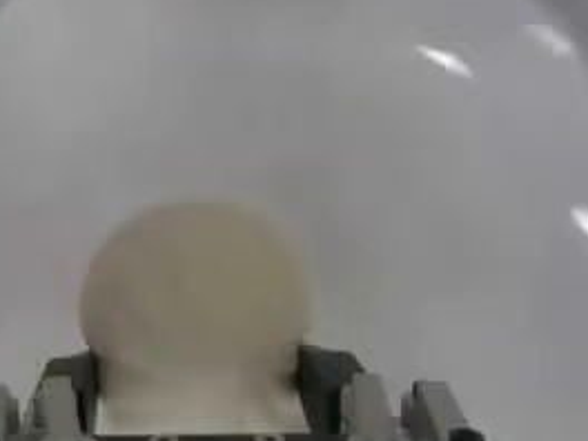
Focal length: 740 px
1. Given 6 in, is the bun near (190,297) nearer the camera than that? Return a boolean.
False
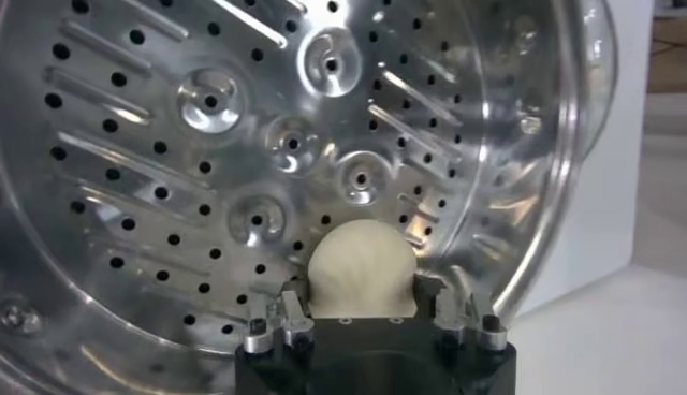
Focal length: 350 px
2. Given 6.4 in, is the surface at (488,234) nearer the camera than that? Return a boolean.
False
